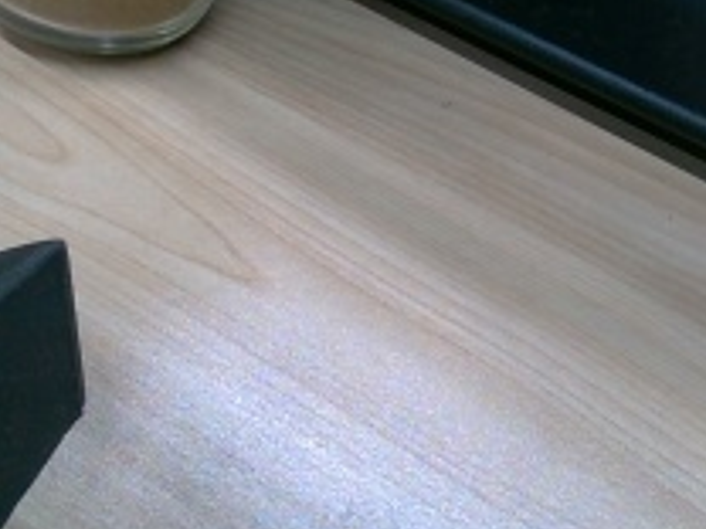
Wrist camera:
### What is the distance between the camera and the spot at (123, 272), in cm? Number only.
16.3

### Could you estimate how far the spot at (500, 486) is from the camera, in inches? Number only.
6.0

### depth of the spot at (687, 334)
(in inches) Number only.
7.5

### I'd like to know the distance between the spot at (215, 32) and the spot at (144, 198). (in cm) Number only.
7.3

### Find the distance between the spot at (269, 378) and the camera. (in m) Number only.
0.156

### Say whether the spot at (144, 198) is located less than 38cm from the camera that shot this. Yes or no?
Yes

